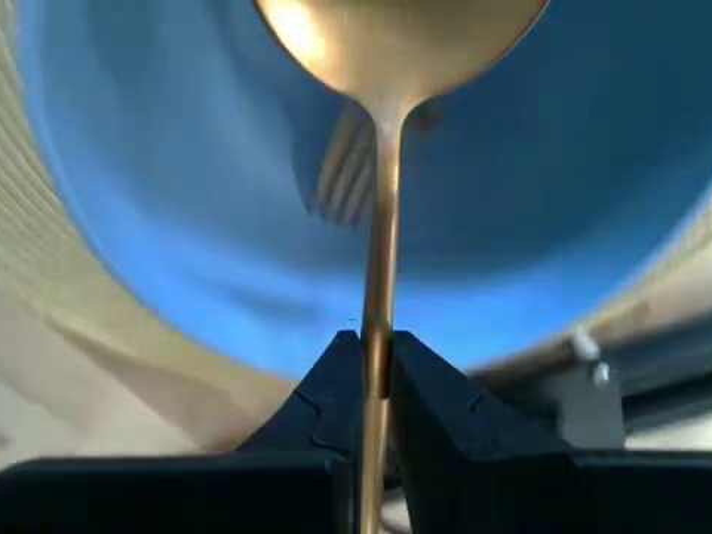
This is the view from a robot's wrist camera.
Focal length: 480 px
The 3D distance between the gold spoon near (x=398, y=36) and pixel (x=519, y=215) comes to 8 cm.
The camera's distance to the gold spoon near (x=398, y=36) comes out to 10 cm.
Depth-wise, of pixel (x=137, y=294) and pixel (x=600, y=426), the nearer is pixel (x=137, y=294).
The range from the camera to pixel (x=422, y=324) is 17 cm.
